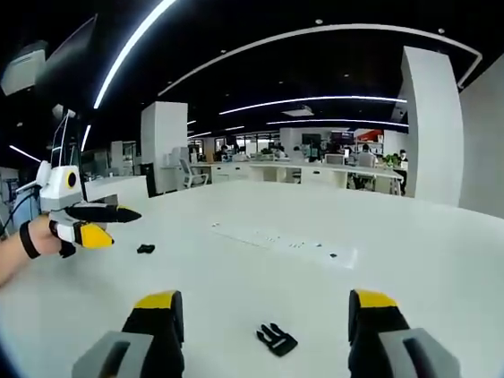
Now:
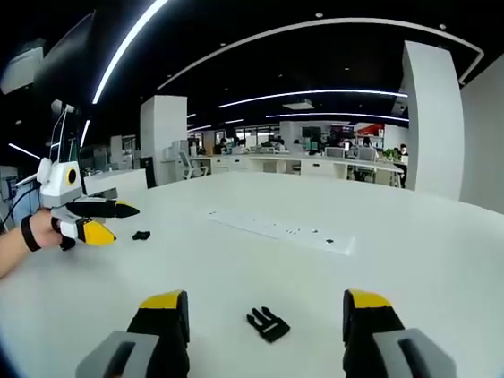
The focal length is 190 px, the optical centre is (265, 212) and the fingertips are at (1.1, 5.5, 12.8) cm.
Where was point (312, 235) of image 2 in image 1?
[316, 249]
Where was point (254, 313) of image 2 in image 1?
[263, 330]
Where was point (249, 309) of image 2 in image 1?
[258, 325]
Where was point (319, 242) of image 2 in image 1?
[322, 256]
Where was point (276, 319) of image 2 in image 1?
[284, 335]
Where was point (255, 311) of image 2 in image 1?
[264, 327]
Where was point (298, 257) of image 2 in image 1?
[303, 272]
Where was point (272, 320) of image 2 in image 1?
[281, 336]
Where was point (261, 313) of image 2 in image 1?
[270, 330]
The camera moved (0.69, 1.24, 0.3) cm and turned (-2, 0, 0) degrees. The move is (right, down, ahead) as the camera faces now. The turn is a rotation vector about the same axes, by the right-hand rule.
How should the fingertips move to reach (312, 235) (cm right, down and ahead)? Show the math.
In image 1: (316, 249)
Lens distortion: small
Corrected for the turn = (316, 249) rotated by (2, 0, 0) degrees = (316, 242)
Parallax in y = 242 - 235 = 7 px, too small to triangulate
Depth ≈ 30.1 cm
Right of the camera ≈ 7.8 cm
Down from the camera ≈ 3.7 cm
Offset = (right, down, depth) - fingertips = (7.8, 3.7, 30.1) - (1.1, 5.5, 12.8) = (6.7, -1.8, 17.3) cm
Between the fingers? no
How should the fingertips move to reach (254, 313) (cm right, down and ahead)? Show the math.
In image 1: (263, 330)
Lens distortion: too large to triangulate
Depth ≈ 14.3 cm
Right of the camera ≈ -0.9 cm
Down from the camera ≈ 8.5 cm
Offset = (right, down, depth) - fingertips = (-0.9, 8.5, 14.3) - (1.1, 5.5, 12.8) = (-2.0, 3.0, 1.5) cm
Between the fingers? no
